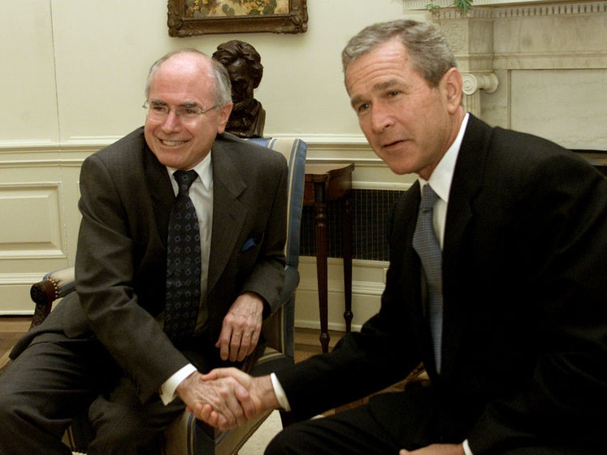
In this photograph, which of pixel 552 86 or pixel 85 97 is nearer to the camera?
pixel 552 86

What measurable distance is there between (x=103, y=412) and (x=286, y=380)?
0.60m

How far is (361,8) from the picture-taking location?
4.04m

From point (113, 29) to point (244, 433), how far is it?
268 centimetres

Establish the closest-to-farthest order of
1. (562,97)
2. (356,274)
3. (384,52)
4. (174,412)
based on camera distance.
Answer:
(384,52)
(174,412)
(562,97)
(356,274)

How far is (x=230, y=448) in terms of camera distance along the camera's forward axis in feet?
7.92

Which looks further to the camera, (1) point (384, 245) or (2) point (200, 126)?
(1) point (384, 245)

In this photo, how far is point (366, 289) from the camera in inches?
171

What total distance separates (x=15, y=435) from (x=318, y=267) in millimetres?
1955

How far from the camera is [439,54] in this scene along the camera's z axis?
69.1 inches

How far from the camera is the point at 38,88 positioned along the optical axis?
14.9 ft

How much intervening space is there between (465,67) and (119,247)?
6.66ft

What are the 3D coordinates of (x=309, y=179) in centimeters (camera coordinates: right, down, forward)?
(3, -22, 370)

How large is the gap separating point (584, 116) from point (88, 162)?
2.27 meters

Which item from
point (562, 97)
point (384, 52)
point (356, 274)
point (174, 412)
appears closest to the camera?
point (384, 52)

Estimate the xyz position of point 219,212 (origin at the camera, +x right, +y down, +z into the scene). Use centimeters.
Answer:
(-25, -4, 243)

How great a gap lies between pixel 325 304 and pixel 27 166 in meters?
1.90

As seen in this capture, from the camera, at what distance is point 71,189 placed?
4.63 m

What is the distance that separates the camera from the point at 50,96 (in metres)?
4.56

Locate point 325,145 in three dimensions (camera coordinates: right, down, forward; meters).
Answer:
(0.11, -0.42, 4.19)

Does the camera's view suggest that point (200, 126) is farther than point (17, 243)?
No

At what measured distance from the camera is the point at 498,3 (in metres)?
3.47

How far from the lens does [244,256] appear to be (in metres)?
2.51
